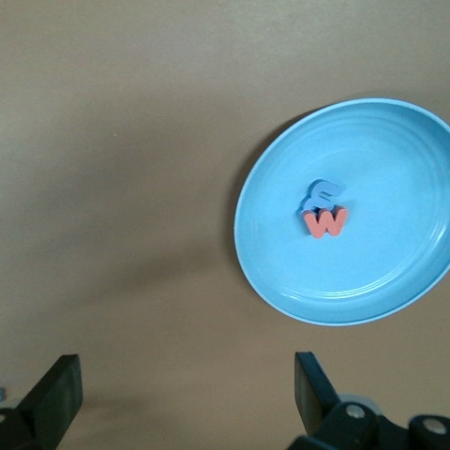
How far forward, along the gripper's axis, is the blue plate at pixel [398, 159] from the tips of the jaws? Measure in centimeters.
~14.3 cm
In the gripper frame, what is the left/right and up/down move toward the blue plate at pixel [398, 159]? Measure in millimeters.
165 mm to the right, 98 mm up
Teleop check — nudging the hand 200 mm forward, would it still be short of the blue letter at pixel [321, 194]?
No
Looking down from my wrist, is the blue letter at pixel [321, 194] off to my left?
No
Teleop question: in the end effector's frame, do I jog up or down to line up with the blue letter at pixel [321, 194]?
Up
